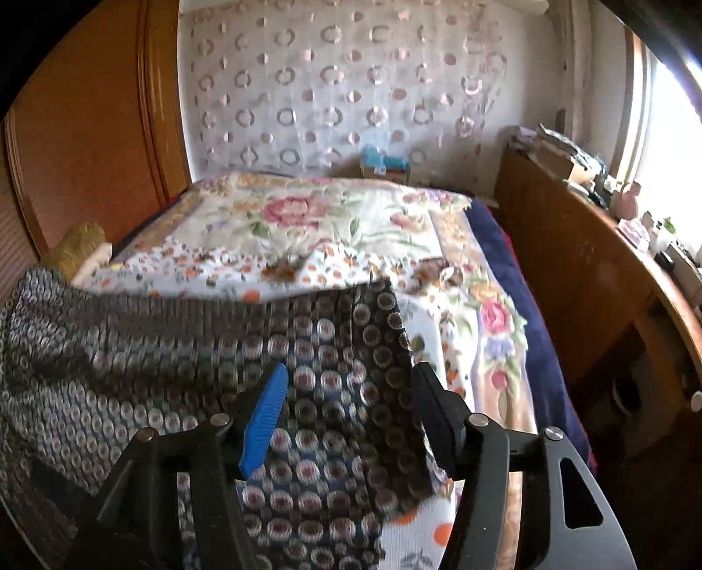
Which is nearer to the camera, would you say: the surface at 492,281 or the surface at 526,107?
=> the surface at 492,281
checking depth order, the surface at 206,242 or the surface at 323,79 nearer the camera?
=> the surface at 206,242
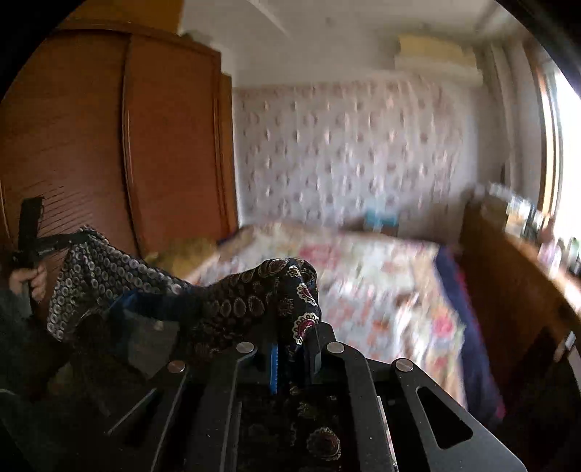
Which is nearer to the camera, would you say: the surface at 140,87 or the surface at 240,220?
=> the surface at 140,87
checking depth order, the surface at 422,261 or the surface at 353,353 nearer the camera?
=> the surface at 353,353
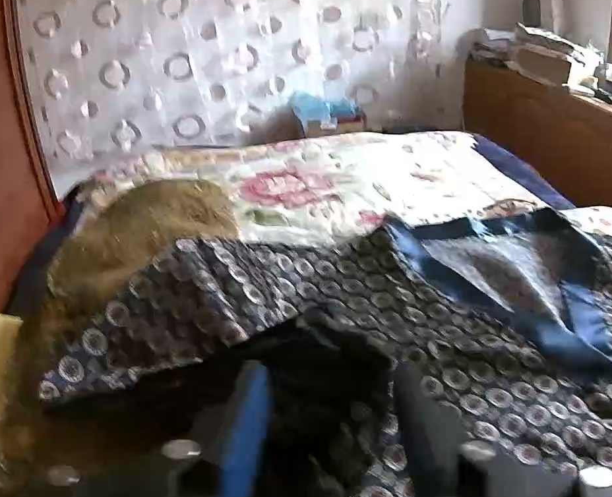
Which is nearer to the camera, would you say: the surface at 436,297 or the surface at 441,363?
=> the surface at 441,363
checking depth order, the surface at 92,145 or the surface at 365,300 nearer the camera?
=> the surface at 365,300
